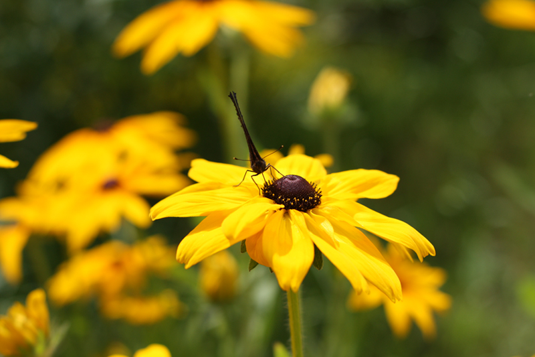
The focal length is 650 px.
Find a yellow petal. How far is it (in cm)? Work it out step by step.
Position in the image: (386, 227)
Edge pixels: (329, 201), (433, 251)
Apparent span = √((433 − 329)² + (251 − 201)²) = 115 px
Real span ≈ 3.1 cm
Distance from the camera = focal length × real span ÷ apparent span = 650 × 3.1 ÷ 115 = 17.5 cm
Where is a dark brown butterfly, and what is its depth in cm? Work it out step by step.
Position in the image: (253, 151)
Edge pixels: (232, 92), (259, 189)
Apparent span = √((259 − 232)² + (189 − 92)²) = 101 px
Real span ≈ 3.1 cm
Distance from the camera = focal length × real span ÷ apparent span = 650 × 3.1 ÷ 101 = 20.0 cm
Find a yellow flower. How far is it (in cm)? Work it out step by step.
Position in the image: (293, 221)
Edge pixels: (160, 201), (431, 245)
Apparent span = √((431 − 160)² + (245 − 201)²) = 275 px
Real span ≈ 7.6 cm
Distance from the camera = focal length × real span ÷ apparent span = 650 × 7.6 ÷ 275 = 18.0 cm
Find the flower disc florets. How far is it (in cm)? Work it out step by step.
Position in the image: (293, 193)
Edge pixels: (262, 187), (321, 198)
Apparent span = √((321 − 262)² + (198 − 187)²) = 60 px
Real span ≈ 1.8 cm
Distance from the camera = focal length × real span ÷ apparent span = 650 × 1.8 ÷ 60 = 19.5 cm
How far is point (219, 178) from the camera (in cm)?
20.1
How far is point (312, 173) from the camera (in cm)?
21.3
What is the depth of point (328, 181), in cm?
20.6
